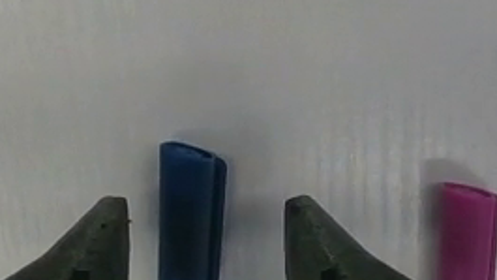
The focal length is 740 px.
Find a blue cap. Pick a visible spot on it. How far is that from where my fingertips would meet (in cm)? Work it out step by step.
Where the fingertips would meet: pixel (205, 212), depth: about 15.0 cm
Blue cap: pixel (186, 231), depth: about 16.0 cm
Forward = object depth - fingertip depth = 16.0 - 15.0 = 1.0 cm
Right of the fingertips: about -0.4 cm
Down from the fingertips: about 0.5 cm
Total distance = sqrt(forward^2 + right^2 + down^2) = sqrt(1.0^2 + (-0.4)^2 + 0.5^2) = 1.2 cm
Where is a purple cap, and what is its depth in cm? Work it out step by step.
Position in the image: (466, 247)
Opposite edges: (436, 251), (495, 251)
Span in pixels = 495 - 436 = 59 px
Real span: about 1.3 cm
Depth = focal length * real span / span in pixels = 740 * 1.3 / 59 = 16.3 cm
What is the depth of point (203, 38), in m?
0.154
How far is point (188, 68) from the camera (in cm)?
15.6
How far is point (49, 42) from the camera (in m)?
0.153
